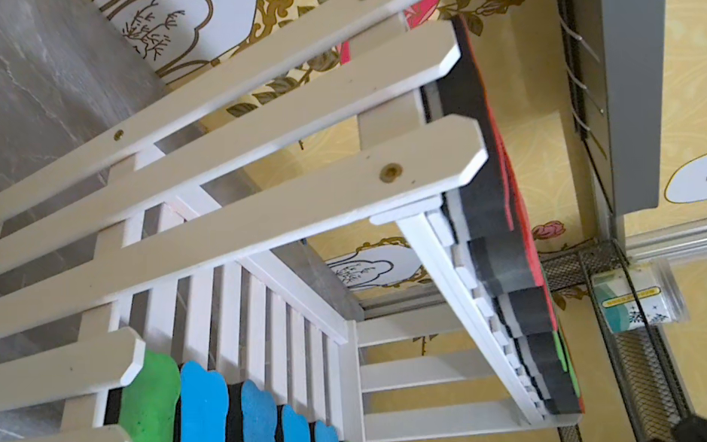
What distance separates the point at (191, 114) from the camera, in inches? It's roughly 8.9 in from the lens.
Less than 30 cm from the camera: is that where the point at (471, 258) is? yes
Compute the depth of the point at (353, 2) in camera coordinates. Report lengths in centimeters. It's 20.8 cm away.
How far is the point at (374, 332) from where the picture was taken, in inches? Maybe 18.3 in.
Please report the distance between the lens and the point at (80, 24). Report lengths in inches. The depth is 17.3 in.
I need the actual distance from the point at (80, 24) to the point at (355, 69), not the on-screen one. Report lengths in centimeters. Around 37.9 cm.
